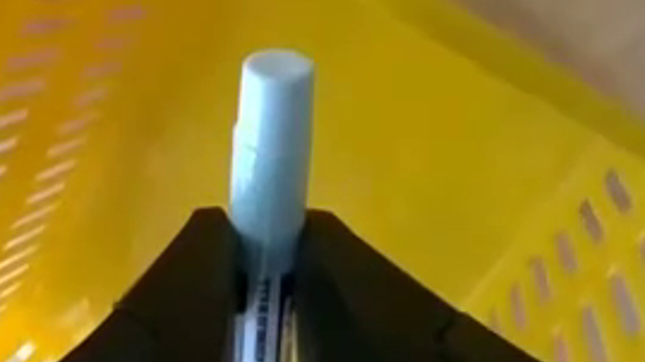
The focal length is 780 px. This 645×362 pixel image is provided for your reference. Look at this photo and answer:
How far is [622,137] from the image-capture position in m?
0.097

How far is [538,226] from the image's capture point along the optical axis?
0.158 m

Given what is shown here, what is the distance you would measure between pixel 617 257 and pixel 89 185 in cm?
11.4

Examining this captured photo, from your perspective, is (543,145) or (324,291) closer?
(324,291)

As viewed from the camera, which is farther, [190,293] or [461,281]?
[461,281]

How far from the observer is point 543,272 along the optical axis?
15.0 cm

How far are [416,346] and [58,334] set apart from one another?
15.2 centimetres

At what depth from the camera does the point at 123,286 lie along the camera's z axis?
0.192 metres

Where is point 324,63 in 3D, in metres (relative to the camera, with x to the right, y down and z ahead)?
(0.000, -0.024, 0.159)

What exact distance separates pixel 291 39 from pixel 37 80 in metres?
0.052

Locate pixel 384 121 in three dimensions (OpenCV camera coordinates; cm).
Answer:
(1.2, -1.2, 16.0)

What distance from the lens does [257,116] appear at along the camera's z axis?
0.294ft

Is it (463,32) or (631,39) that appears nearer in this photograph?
(463,32)

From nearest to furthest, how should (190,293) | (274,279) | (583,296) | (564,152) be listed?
(190,293), (274,279), (583,296), (564,152)

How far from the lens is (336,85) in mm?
160

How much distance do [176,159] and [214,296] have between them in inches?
4.01

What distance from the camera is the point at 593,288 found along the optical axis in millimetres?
131

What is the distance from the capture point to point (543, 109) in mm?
151

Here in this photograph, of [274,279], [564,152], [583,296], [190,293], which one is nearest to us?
[190,293]

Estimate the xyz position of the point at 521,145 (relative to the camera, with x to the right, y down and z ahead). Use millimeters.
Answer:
(37, -7, 155)

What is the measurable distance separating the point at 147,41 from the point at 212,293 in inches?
3.88

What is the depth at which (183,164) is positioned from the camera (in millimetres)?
176

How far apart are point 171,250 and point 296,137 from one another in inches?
0.77
